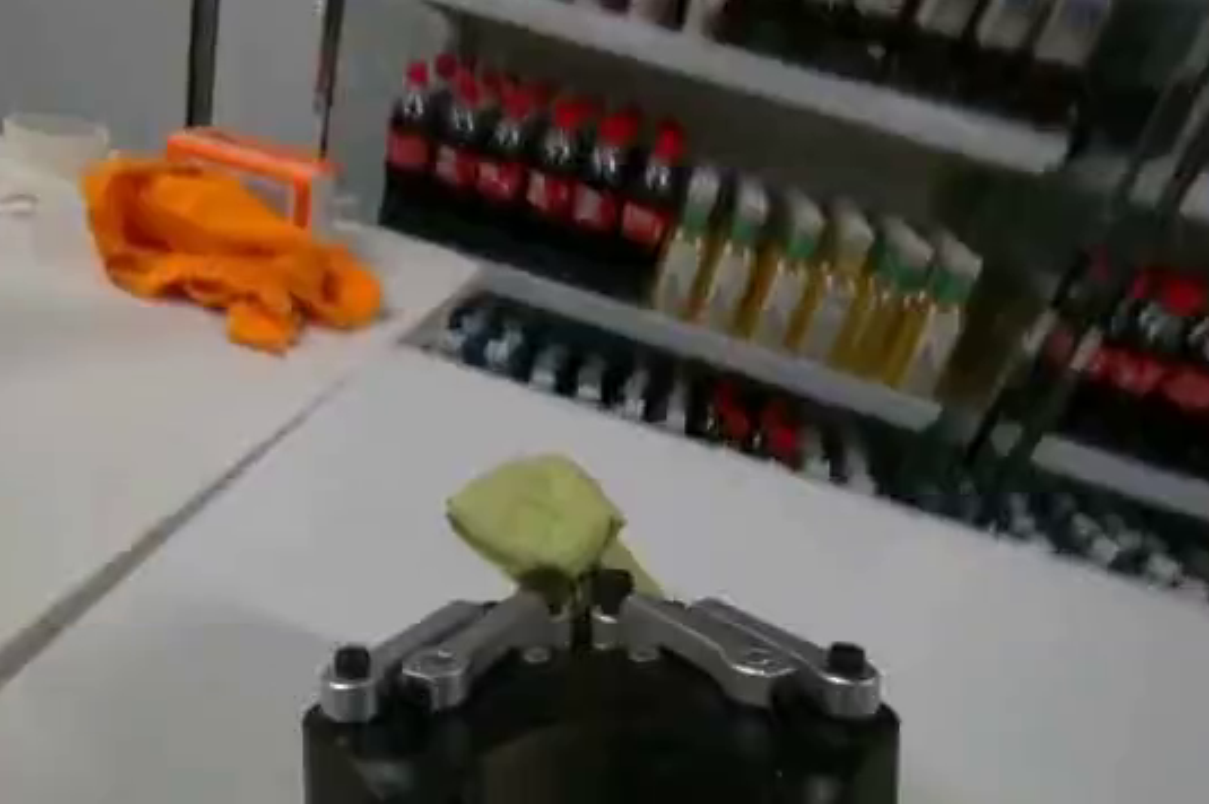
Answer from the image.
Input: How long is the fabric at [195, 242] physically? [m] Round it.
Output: 0.25
